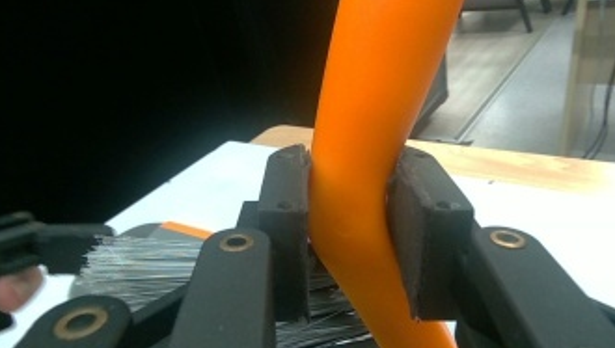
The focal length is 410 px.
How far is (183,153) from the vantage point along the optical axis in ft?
4.521

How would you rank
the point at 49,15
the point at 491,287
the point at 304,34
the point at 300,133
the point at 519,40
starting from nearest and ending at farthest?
1. the point at 491,287
2. the point at 300,133
3. the point at 49,15
4. the point at 304,34
5. the point at 519,40

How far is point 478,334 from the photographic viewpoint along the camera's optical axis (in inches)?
2.84

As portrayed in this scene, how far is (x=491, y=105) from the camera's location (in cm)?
210.0

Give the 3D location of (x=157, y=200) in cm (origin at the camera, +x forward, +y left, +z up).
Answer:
(52.9, 19.4, -3.4)

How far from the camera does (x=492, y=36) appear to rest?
3.127m

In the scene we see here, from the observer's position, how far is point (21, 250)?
0.185 m

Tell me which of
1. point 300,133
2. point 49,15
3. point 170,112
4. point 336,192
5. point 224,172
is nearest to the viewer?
point 336,192

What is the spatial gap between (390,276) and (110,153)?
1205mm

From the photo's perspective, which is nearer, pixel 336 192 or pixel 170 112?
pixel 336 192

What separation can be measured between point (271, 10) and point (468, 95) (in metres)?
1.346

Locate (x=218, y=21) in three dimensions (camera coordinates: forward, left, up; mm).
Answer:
(1382, 297, 514)

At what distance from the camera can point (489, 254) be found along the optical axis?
70 mm

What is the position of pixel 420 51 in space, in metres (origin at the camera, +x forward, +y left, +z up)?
(0.082, -0.023, 0.025)

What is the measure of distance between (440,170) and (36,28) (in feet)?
3.822

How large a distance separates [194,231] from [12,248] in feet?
0.861

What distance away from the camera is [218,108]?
150.4 cm

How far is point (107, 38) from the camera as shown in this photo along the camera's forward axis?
44.20 inches

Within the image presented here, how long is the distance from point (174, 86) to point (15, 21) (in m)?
0.451

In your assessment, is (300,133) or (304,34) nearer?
(300,133)

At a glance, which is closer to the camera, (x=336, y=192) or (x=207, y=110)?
(x=336, y=192)

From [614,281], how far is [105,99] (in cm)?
118.4

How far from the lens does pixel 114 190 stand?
1173 mm
